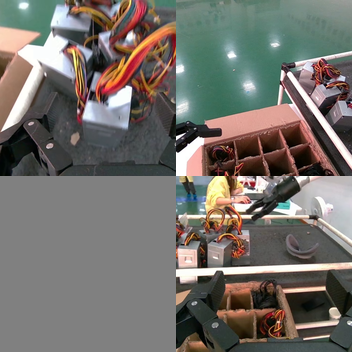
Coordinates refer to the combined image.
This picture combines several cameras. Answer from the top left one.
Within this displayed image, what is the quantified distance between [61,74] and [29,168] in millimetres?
194

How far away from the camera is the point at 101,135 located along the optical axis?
264 mm

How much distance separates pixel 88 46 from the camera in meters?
0.366

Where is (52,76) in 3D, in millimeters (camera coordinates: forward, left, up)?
(327, 72, 22)

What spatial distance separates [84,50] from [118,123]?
0.139 meters

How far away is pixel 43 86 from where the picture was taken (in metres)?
0.396

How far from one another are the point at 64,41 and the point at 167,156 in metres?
0.270

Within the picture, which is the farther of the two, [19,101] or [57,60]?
[19,101]

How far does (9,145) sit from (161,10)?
637 mm

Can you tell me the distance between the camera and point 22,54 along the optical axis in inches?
16.43

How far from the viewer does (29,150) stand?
0.343 feet

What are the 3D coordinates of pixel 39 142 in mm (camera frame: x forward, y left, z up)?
(87, 26, -29)

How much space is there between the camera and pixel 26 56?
1.389 ft

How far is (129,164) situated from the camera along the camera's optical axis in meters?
0.067

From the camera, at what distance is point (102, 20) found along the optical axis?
32.9 cm

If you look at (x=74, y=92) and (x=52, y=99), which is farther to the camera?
(x=74, y=92)

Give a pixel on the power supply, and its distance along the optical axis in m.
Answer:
(107, 115), 0.227 m

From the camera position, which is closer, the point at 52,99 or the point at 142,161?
the point at 52,99
